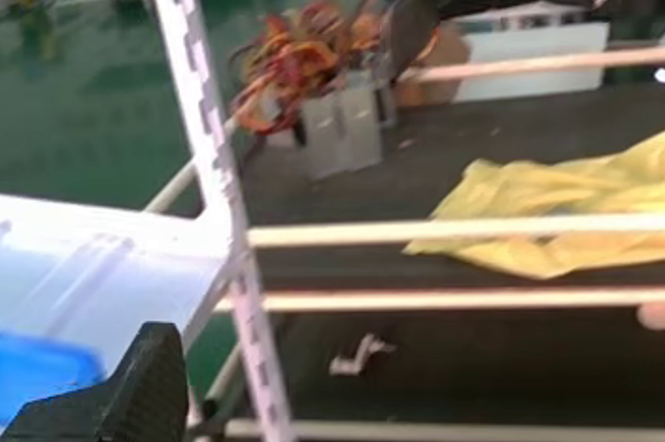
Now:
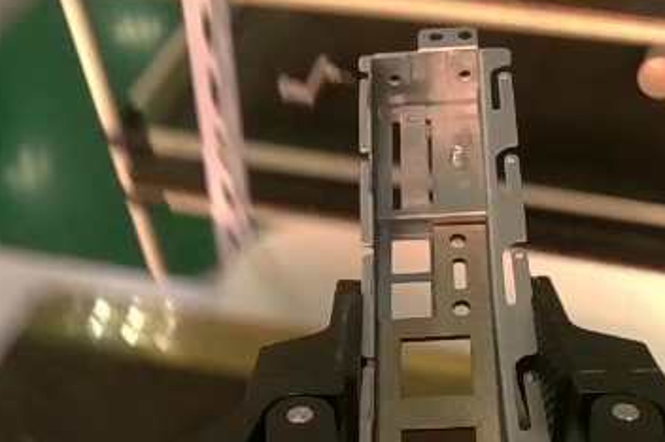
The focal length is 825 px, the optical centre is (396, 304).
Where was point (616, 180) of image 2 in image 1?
[622, 411]
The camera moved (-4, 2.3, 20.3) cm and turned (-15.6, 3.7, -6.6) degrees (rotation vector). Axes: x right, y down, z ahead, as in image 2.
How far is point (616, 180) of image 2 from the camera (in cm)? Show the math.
In image 1: (622, 411)
Lens distortion: small
With the camera's turn undone = (622, 411) rotated by (15.6, -3.7, 6.6) degrees = (564, 207)
Shift in x = 564 - 616 = -52 px
Pixels from centre = 564 - 396 = 168 px
Depth = (focal length * move right - pixels from centre * move ahead) / shift = (825 * (-4) - 168 * 20.3) / (-52) = (-3300 - 3410.4) / (-52) = -6710.4 / (-52) = 129.0 cm
